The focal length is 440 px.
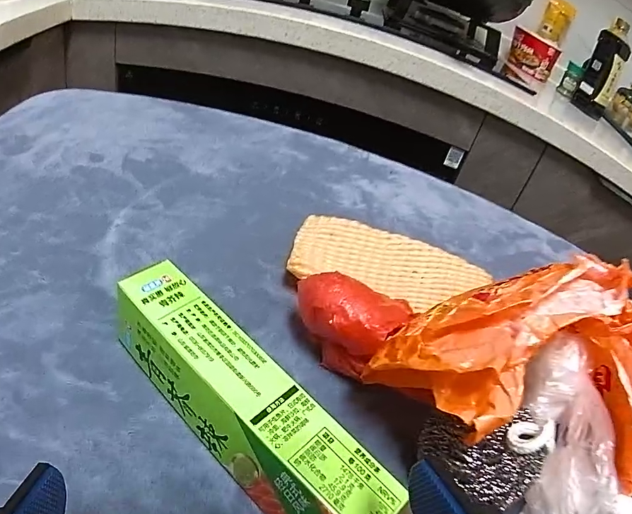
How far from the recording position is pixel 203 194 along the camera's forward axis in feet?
0.98

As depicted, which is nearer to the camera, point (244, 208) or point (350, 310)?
point (350, 310)

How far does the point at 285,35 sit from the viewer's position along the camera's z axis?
0.58m

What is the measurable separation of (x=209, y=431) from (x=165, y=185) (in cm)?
19.2

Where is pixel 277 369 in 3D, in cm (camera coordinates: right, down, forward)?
(-1.5, 4.3, 16.5)

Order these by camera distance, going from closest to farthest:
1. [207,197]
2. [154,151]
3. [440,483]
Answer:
[440,483]
[207,197]
[154,151]

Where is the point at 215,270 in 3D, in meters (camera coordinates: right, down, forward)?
(-0.058, 0.008, 0.248)

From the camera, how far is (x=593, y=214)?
2.275 feet

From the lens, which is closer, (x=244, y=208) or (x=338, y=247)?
(x=338, y=247)

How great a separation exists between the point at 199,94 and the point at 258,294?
0.53m

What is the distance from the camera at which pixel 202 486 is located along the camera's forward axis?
157 mm

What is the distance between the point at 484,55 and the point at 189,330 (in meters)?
0.83

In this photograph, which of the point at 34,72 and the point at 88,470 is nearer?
the point at 88,470

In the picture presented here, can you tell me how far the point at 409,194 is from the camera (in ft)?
1.25

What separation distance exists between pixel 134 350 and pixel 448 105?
0.60 m

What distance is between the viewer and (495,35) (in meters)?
0.74

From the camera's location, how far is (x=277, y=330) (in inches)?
9.03

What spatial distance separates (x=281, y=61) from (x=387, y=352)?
560 mm

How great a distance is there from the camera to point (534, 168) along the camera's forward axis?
66.9cm

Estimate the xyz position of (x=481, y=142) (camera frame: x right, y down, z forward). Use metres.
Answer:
(0.271, -0.191, 0.661)

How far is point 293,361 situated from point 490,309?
107mm

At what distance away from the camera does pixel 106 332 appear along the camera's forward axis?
0.20 metres

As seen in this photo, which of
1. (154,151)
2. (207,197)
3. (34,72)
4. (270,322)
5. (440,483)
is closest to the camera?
(440,483)
